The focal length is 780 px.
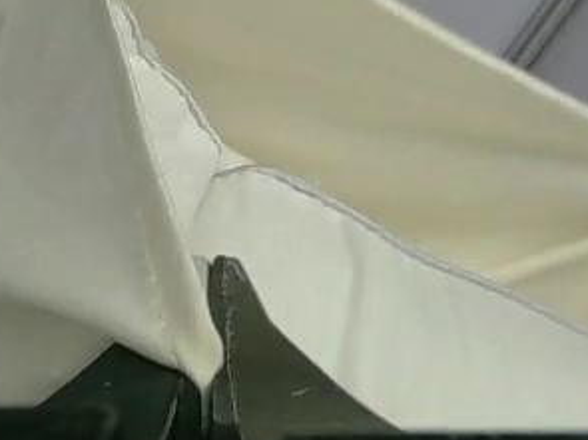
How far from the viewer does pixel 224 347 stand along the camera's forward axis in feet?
0.323

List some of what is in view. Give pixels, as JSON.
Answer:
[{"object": "pillow", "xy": [453, 335]}, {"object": "pillowcase", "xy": [4, 235]}]

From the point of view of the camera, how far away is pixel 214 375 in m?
0.090

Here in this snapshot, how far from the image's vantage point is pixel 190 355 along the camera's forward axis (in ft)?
0.314

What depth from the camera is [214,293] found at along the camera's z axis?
0.401ft

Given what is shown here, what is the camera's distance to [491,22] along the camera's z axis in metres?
0.920

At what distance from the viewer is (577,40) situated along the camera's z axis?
0.901m

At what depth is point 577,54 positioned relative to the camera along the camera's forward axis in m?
0.908
